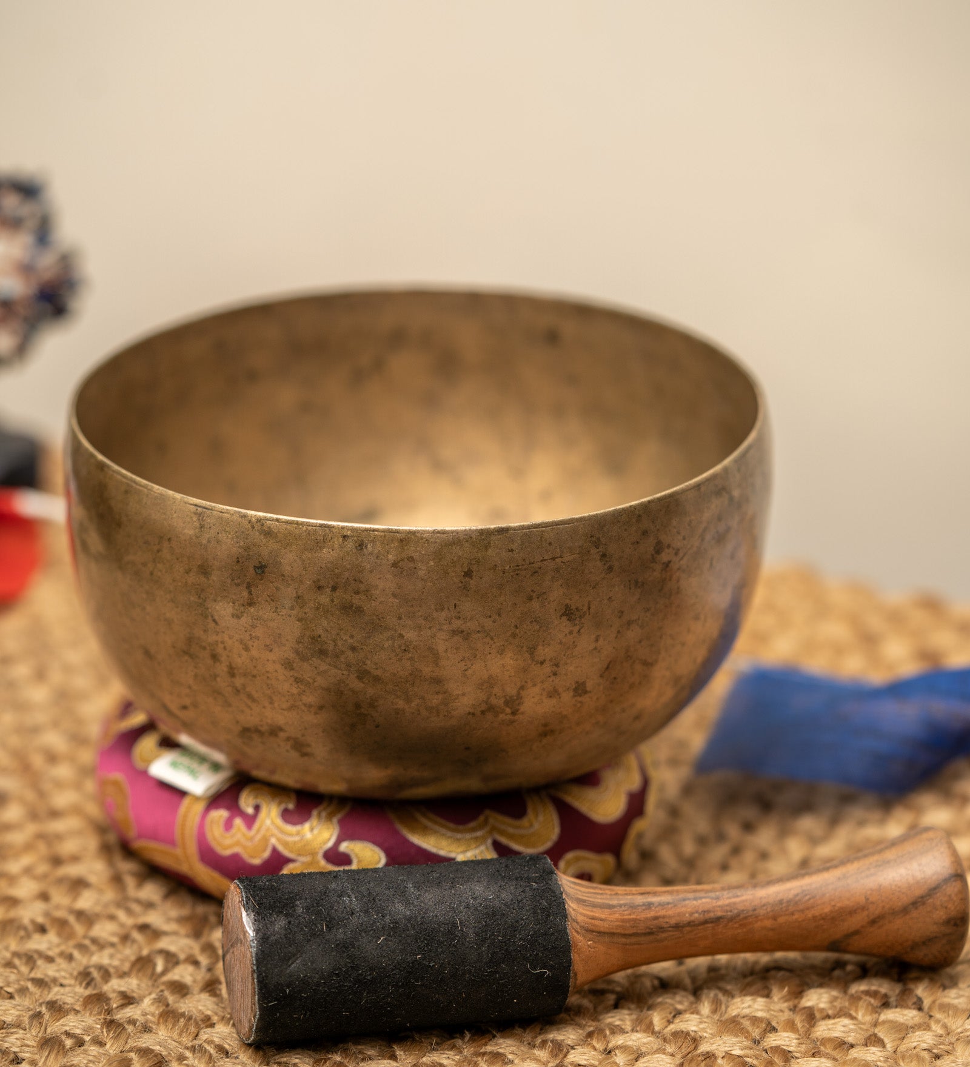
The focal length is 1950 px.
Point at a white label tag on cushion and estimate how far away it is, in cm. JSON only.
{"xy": [191, 772], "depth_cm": 55.4}
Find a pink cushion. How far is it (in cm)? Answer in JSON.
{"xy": [353, 825], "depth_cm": 53.1}
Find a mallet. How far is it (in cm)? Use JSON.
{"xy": [547, 936], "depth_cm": 48.3}
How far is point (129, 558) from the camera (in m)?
0.50
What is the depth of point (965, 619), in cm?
72.1
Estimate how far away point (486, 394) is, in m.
0.67
